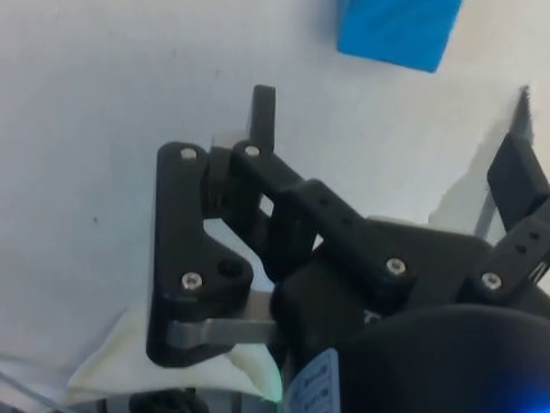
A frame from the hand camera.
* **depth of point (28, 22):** 37.9 cm
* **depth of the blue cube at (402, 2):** 29.7 cm
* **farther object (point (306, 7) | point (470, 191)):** point (470, 191)
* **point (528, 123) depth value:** 38.1 cm
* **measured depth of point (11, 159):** 44.0 cm
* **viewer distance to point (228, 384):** 52.0 cm
